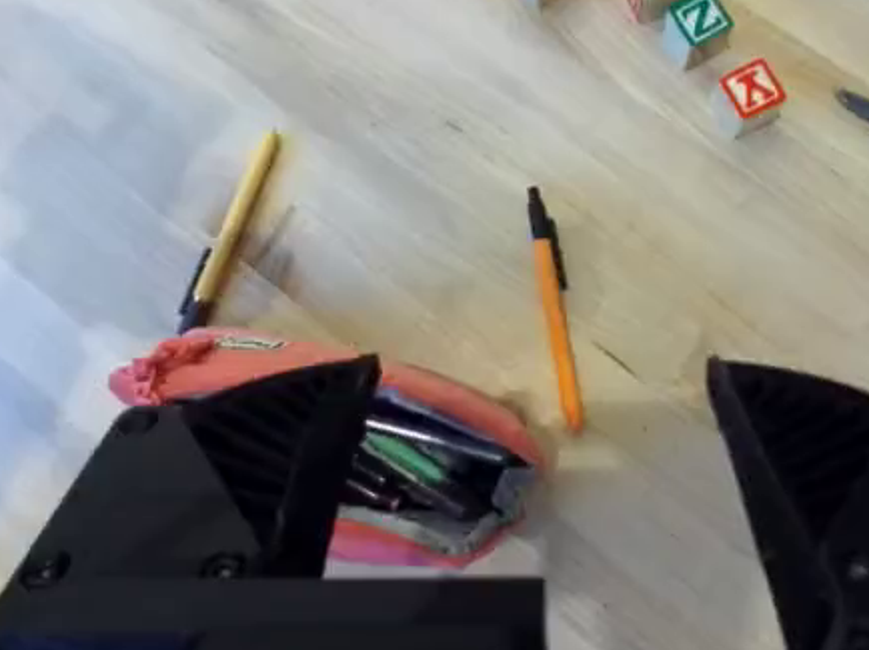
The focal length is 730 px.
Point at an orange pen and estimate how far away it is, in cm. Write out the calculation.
Position in the image: (551, 275)
Endpoints: (539, 192), (573, 431)
Size in the image = √((573 - 539)² + (431 - 192)²) = 241 px
Actual size ≈ 14.4 cm
Distance = focal length · actual size / size in the image = 730 · 14.4 / 241 = 43.6 cm
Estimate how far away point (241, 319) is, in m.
0.45
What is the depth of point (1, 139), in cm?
47.3
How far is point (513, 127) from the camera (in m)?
0.46
